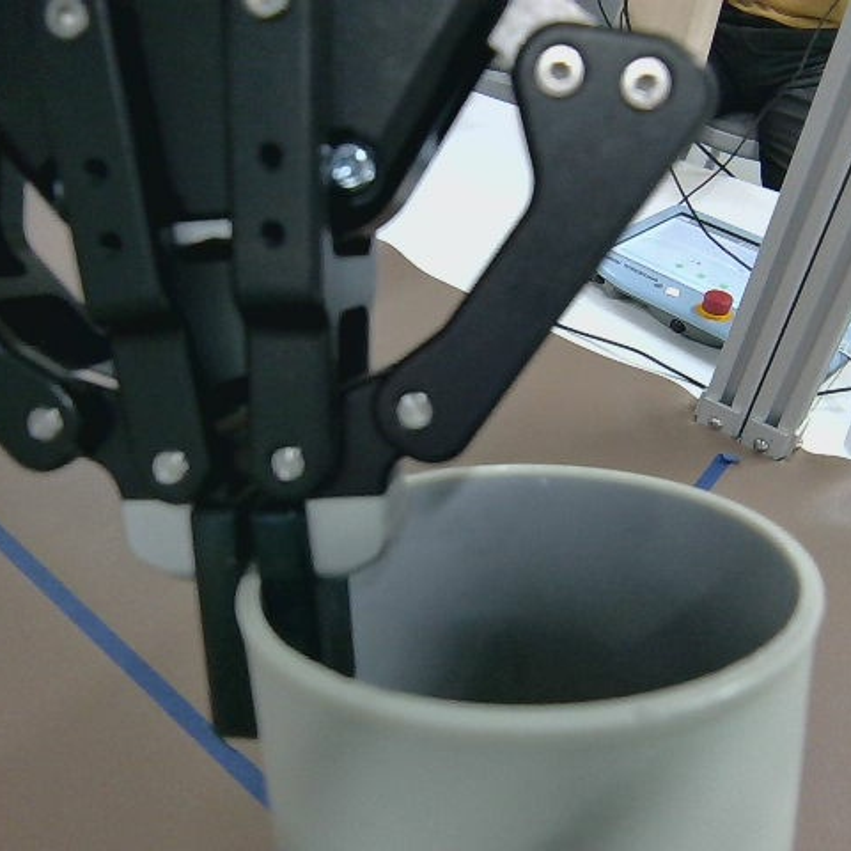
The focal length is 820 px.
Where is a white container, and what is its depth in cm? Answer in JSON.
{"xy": [584, 642], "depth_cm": 17.7}
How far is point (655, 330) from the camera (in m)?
0.866
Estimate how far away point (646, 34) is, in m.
0.096
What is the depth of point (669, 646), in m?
0.164
